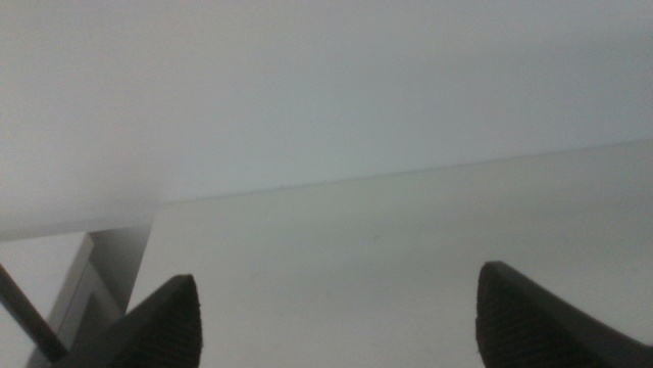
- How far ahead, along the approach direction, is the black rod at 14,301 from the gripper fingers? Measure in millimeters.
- Roughly 262 mm ahead of the tips.
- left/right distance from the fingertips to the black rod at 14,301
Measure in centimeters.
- I'd say 29.3 cm to the left.
